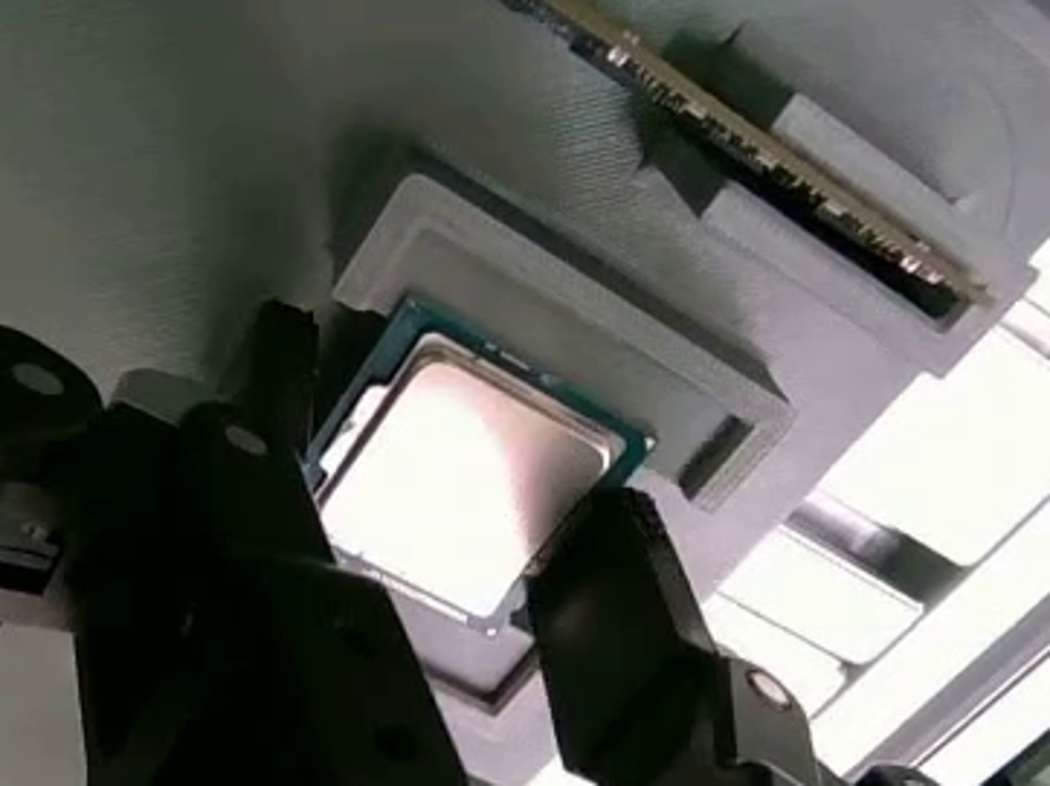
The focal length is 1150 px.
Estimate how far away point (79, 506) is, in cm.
10.8
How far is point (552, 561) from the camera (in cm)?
15.4
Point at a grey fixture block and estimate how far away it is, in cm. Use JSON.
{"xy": [439, 242], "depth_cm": 13.2}
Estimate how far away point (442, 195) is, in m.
0.128
